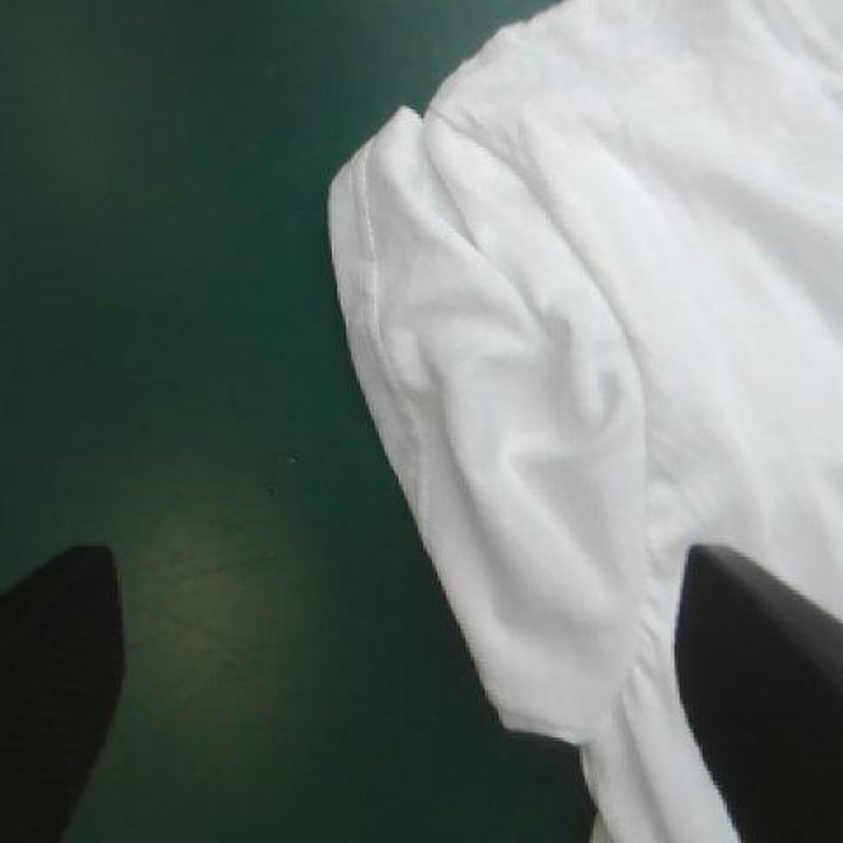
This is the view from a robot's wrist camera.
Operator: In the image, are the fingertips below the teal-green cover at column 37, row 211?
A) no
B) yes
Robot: B
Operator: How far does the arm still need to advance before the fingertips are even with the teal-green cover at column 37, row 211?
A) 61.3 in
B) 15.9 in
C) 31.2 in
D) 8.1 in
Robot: D
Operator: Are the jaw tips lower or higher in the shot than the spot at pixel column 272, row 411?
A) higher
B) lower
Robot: B
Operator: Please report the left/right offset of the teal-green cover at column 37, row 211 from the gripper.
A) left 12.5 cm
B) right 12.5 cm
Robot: A
